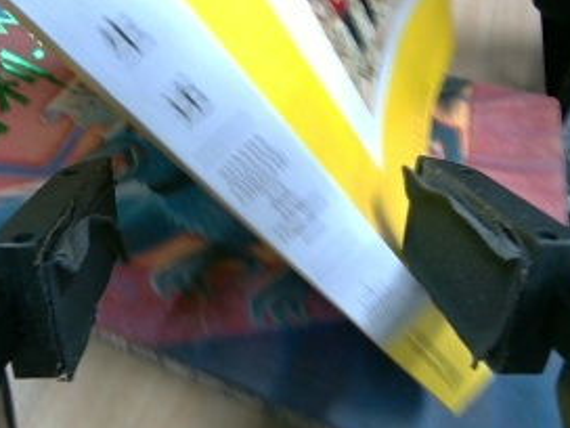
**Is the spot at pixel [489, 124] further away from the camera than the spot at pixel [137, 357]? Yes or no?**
Yes.

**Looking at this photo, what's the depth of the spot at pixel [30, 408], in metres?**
About 0.141 m.

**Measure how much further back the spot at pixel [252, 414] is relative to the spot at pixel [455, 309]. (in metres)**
About 0.069 m.

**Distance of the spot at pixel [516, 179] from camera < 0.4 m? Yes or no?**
Yes.

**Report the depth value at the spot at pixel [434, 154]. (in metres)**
About 0.191 m.

